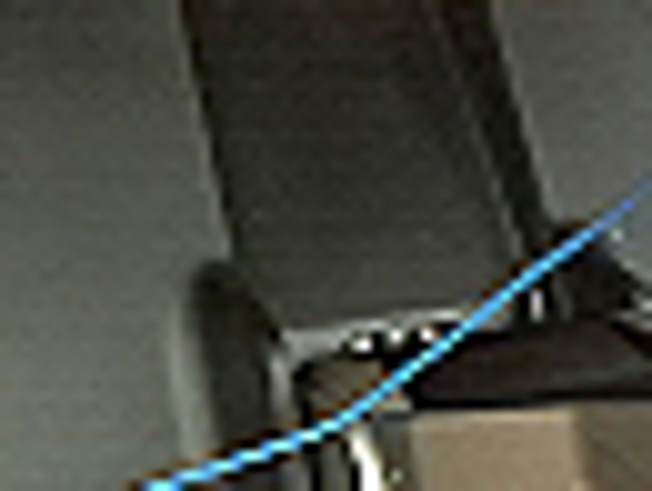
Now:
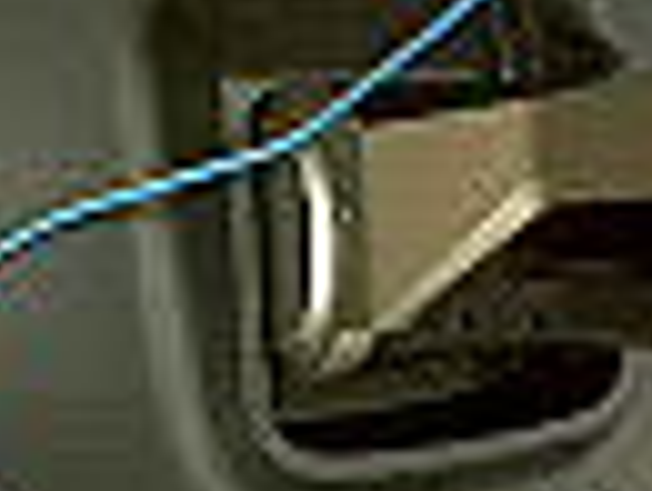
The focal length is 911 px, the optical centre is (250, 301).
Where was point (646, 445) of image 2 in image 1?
out of view
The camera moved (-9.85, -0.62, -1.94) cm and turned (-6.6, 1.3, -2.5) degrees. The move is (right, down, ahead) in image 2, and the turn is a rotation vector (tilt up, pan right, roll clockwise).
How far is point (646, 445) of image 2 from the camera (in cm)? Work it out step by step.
Match in image 1: out of view, so can't triangulate
Depth by eye: about 49.2 cm
